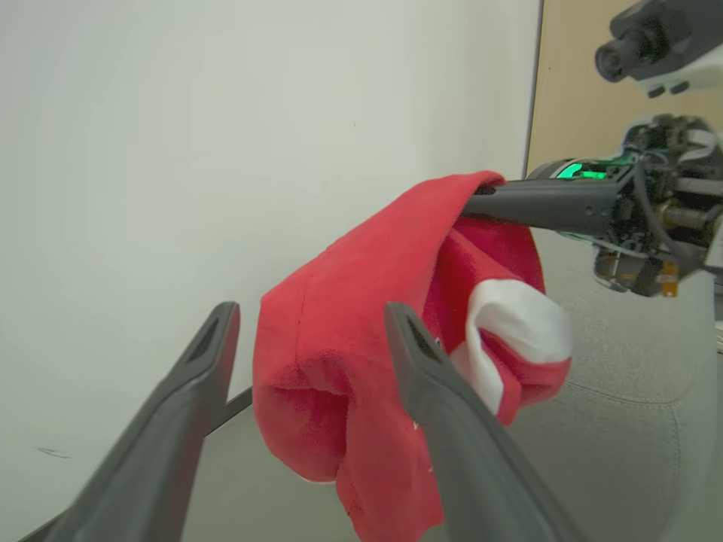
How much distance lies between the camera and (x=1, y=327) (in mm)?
472

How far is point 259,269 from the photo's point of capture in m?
0.818

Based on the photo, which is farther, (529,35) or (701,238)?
(529,35)

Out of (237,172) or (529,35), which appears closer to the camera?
(237,172)

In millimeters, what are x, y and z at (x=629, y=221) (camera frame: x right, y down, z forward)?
(126, -23, 183)

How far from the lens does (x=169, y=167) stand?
63.2 cm

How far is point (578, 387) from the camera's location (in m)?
0.445

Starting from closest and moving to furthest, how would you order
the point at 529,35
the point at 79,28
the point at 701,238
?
the point at 701,238 < the point at 79,28 < the point at 529,35

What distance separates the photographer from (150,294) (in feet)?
2.090

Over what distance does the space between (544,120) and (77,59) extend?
204.0 centimetres

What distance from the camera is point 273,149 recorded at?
2.613 ft

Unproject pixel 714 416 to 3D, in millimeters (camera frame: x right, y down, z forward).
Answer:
(388, 160, 412)

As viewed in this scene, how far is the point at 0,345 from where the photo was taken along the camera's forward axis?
0.472 meters

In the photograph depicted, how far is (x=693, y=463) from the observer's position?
393 mm

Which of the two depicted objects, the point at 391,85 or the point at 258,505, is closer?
the point at 258,505

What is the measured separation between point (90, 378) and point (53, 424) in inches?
3.76

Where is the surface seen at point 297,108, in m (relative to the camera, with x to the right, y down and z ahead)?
(-0.147, -0.370, 0.825)

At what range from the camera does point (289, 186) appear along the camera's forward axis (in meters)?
0.845

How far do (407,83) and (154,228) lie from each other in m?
0.855

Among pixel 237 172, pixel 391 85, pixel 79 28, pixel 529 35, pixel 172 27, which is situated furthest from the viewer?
pixel 529 35

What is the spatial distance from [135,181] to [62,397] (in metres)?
0.394

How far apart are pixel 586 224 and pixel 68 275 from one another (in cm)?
67.9

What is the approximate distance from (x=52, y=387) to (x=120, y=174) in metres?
0.379
